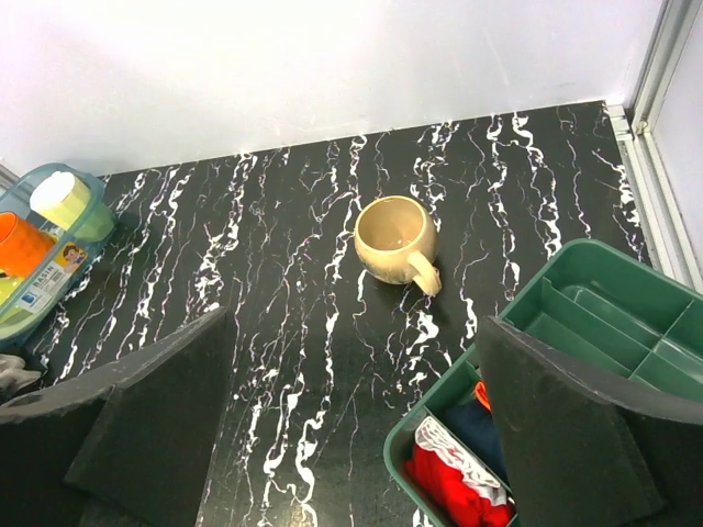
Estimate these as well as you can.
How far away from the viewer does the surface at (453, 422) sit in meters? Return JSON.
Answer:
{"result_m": 0.424}
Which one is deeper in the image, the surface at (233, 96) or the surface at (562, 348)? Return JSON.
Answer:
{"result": "surface at (233, 96)"}
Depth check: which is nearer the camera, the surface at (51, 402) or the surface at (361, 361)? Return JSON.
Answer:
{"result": "surface at (51, 402)"}
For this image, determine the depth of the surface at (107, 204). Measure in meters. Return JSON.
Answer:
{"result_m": 0.836}
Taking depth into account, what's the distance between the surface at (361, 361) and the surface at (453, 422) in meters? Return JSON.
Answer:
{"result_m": 0.142}
